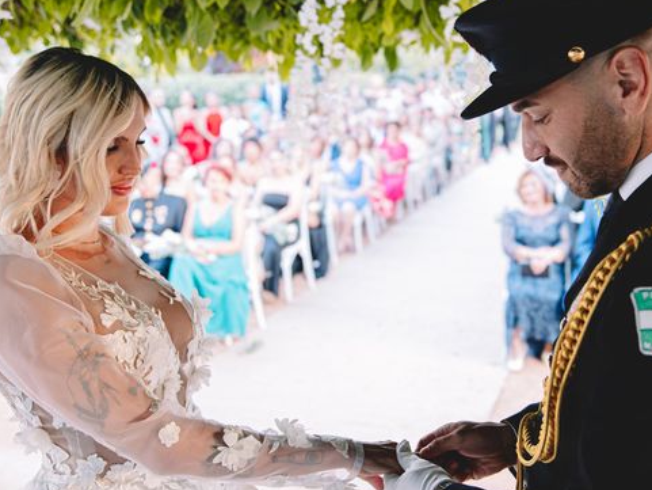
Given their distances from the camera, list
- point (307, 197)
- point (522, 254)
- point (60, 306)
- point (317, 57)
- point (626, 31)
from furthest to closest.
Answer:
point (307, 197) → point (522, 254) → point (317, 57) → point (60, 306) → point (626, 31)

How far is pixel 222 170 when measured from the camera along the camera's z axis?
24.2 feet

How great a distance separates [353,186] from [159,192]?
380 cm

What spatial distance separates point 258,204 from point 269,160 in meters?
0.52

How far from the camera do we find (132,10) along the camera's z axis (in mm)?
3452

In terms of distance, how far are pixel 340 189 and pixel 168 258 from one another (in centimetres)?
392

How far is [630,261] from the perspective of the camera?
1357mm

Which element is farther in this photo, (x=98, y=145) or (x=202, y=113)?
(x=202, y=113)

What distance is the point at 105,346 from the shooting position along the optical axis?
1.84 metres

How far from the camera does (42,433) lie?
2031 millimetres

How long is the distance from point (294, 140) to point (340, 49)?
1.96 meters

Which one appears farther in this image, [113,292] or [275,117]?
[275,117]

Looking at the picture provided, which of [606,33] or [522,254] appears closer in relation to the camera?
[606,33]

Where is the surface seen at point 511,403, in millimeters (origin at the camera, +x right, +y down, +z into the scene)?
(1332, 1138, 6192)

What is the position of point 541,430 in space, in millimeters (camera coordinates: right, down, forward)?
(391, 337, 1563)

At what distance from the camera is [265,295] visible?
9.17 meters

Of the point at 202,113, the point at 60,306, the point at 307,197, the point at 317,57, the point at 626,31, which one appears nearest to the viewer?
the point at 626,31

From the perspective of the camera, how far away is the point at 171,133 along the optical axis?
1284cm

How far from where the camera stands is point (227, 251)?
7.39m

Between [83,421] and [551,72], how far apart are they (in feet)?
3.80

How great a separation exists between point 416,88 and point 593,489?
64.6 ft

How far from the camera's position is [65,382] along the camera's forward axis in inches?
70.2

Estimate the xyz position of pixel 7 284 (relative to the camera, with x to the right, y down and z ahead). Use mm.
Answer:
(-652, 80, 1814)
